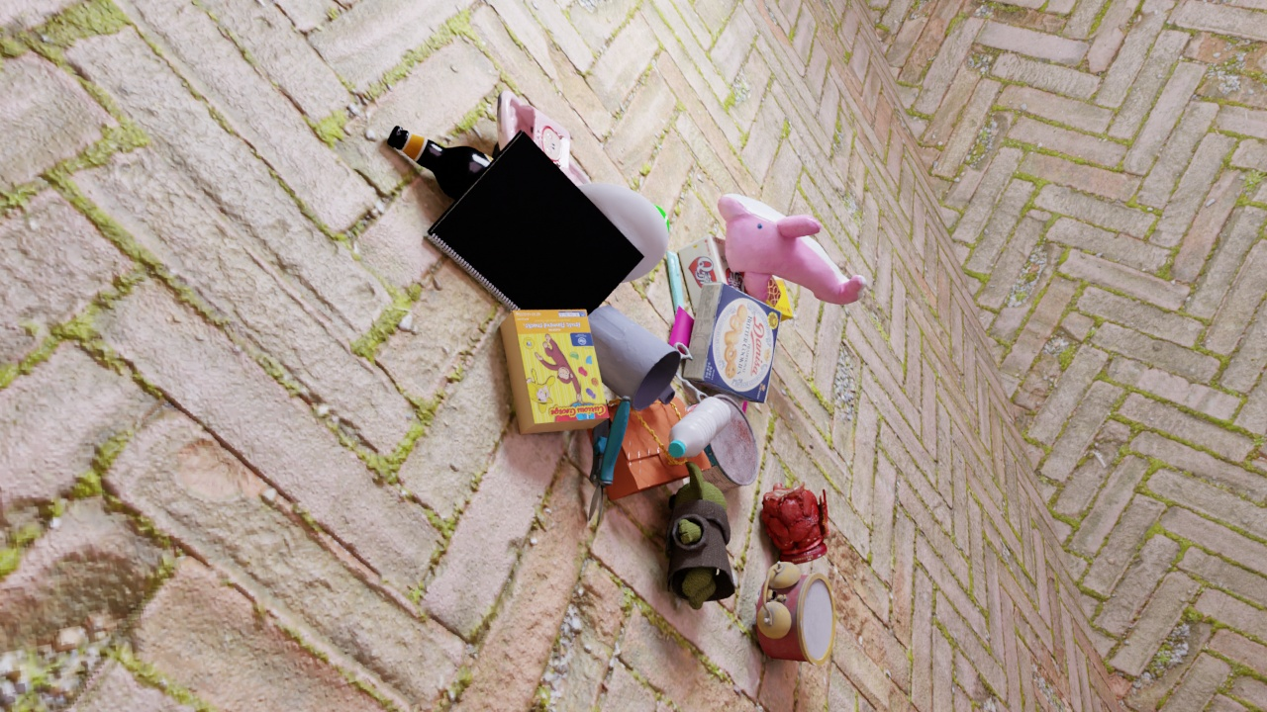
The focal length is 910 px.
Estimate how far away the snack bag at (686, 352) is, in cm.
133.4
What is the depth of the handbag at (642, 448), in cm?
110.8
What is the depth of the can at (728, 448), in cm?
124.8
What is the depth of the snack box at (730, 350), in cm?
131.3
